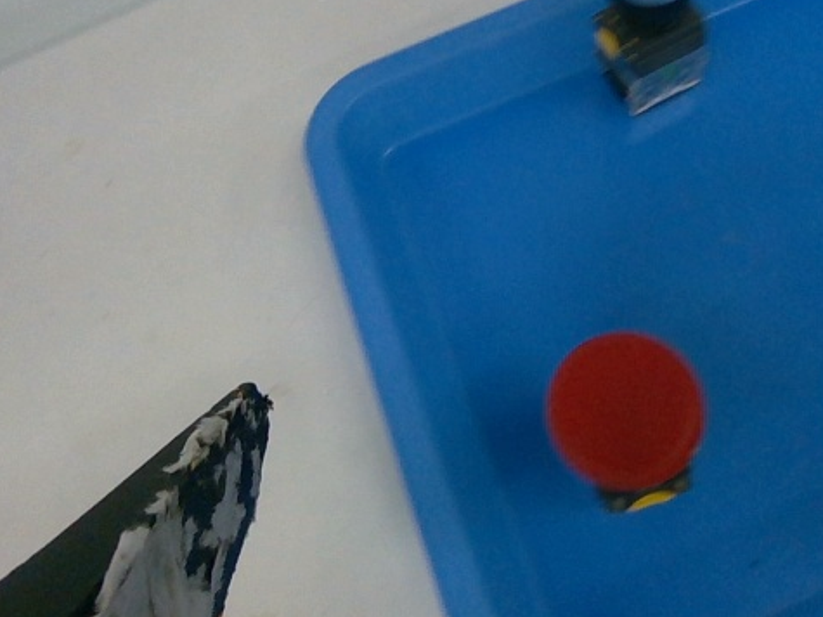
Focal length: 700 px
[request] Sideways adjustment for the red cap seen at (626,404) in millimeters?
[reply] Right: 21 millimetres.
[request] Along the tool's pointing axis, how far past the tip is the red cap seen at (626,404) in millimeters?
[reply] 47 millimetres.
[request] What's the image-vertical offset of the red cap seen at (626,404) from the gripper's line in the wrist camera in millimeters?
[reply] Down: 46 millimetres.
